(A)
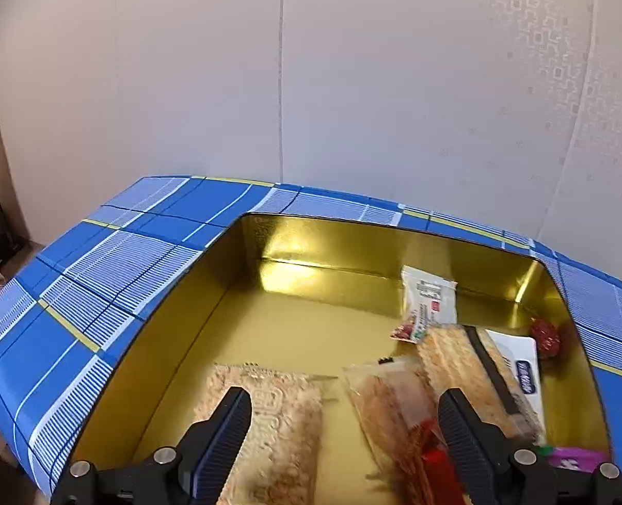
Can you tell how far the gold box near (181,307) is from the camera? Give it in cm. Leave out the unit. 22
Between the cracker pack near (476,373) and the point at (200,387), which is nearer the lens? cracker pack near (476,373)
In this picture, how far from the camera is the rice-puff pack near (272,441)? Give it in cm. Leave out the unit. 14
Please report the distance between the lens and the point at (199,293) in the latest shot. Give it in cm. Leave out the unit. 24
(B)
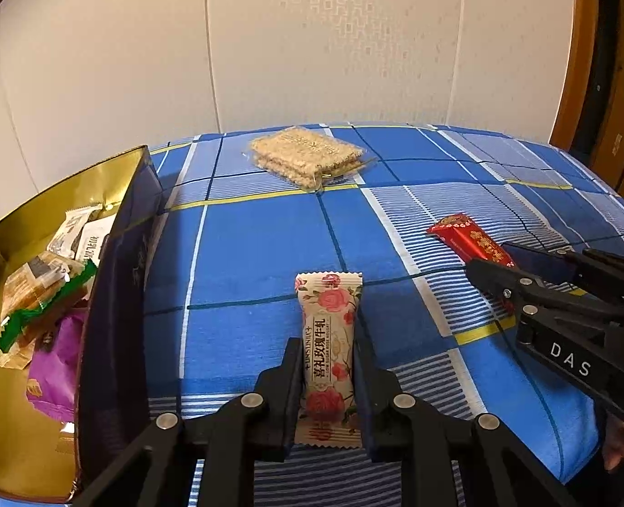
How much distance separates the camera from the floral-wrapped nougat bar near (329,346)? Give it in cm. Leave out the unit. 11
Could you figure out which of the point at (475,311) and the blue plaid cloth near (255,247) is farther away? blue plaid cloth near (255,247)
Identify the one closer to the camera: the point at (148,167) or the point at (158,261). point at (158,261)
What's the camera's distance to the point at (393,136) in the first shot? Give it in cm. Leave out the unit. 39
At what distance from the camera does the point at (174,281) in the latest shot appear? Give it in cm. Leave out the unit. 16
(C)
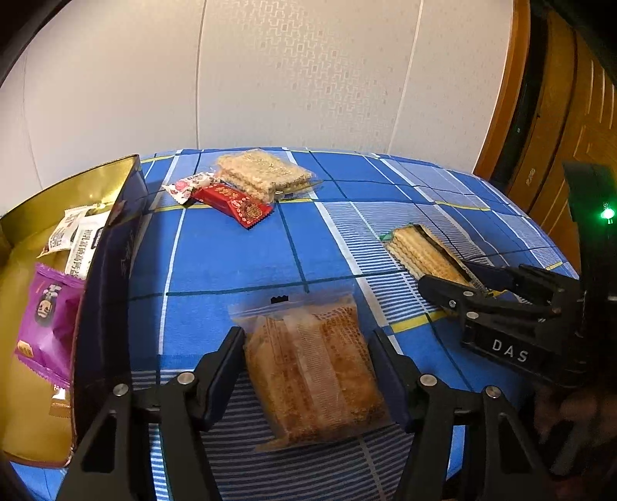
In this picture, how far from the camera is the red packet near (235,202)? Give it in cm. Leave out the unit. 19
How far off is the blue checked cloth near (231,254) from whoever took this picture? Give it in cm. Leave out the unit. 17
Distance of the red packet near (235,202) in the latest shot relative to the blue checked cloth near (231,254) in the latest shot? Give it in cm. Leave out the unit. 5
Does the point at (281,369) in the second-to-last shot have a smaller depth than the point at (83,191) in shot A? yes
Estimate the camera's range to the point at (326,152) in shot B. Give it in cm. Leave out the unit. 25
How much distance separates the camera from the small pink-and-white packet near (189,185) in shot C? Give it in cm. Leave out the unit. 21
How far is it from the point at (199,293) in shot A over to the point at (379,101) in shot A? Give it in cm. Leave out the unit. 32
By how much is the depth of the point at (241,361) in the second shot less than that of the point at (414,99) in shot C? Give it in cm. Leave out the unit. 25
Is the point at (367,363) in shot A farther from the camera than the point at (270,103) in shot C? no
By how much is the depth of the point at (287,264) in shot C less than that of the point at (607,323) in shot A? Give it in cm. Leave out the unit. 6
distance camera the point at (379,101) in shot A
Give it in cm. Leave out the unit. 38
